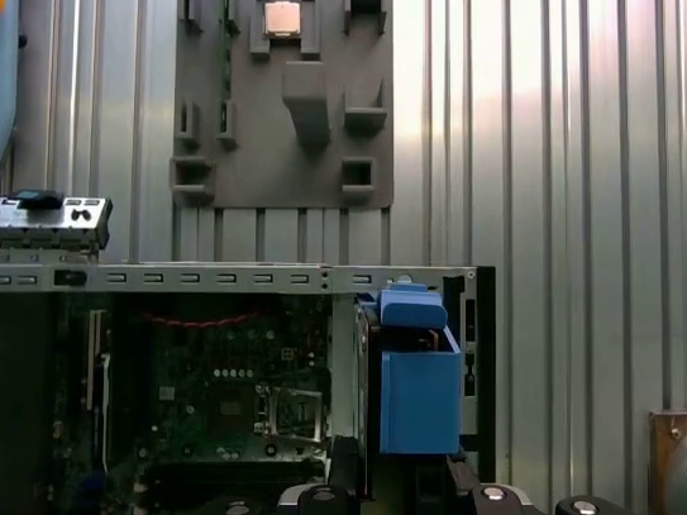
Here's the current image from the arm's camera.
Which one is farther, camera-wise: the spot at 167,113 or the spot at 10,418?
the spot at 167,113

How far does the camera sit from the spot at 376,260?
48 cm

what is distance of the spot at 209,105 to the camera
47 cm

